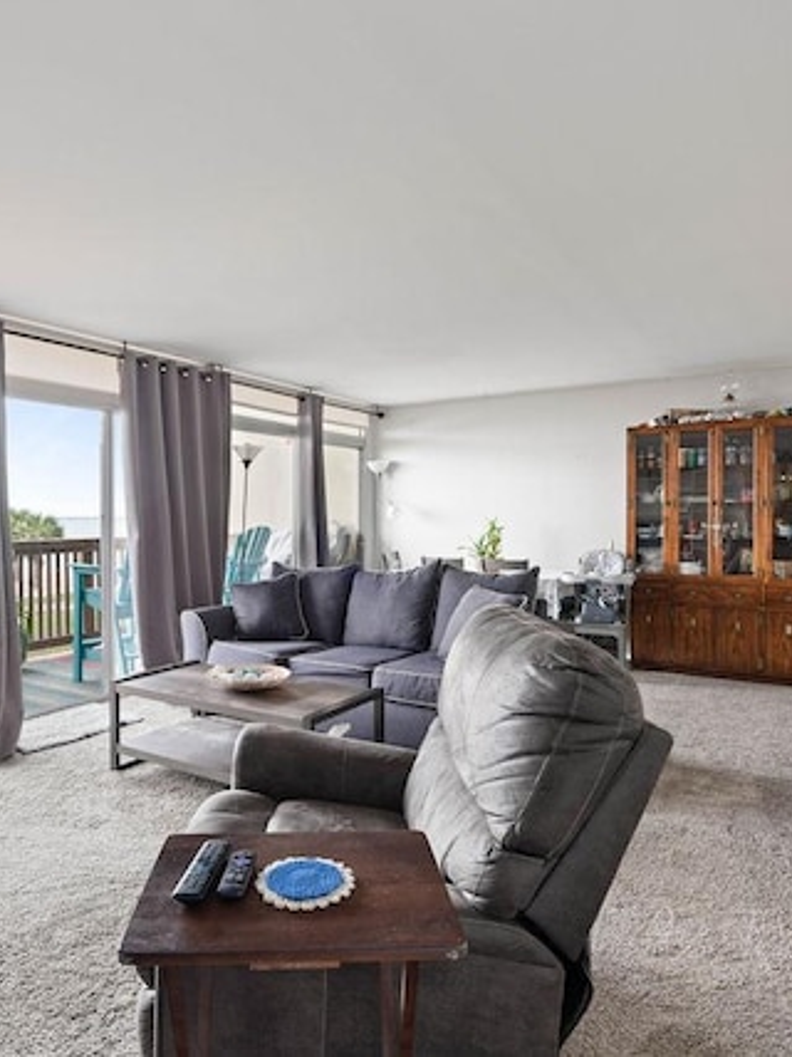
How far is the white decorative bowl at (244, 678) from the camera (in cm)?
340.0
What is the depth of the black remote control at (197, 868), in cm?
126.5
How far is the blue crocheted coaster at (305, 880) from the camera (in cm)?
124.9
